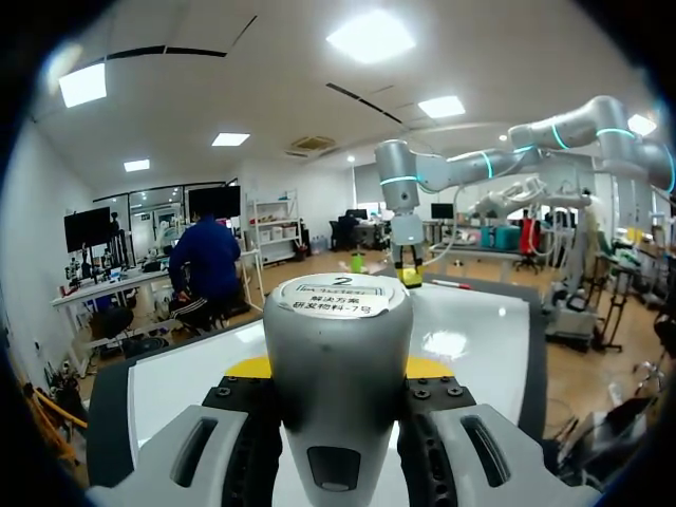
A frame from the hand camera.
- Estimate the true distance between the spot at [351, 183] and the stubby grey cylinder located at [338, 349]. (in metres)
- 6.62 m
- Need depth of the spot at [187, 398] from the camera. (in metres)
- 0.25 m
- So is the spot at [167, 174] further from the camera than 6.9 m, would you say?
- no
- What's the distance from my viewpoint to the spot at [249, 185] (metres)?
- 4.65 m
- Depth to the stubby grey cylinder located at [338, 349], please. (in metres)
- 0.07 m
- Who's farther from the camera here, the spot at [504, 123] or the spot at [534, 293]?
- the spot at [504, 123]
